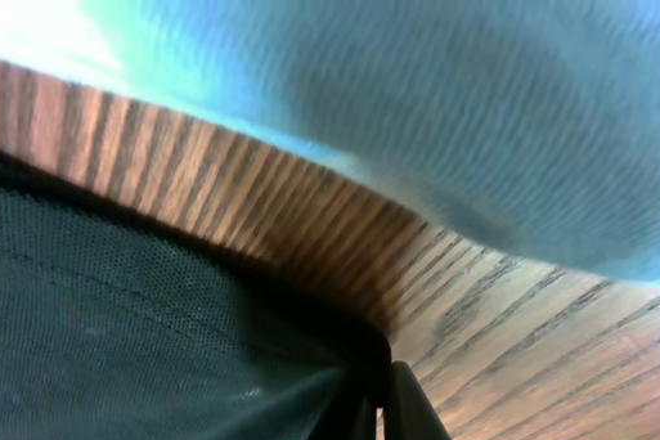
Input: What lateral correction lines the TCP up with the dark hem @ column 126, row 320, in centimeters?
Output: left 5.9 centimeters
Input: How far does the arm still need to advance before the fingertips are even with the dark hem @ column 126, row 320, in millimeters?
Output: ~8 millimeters
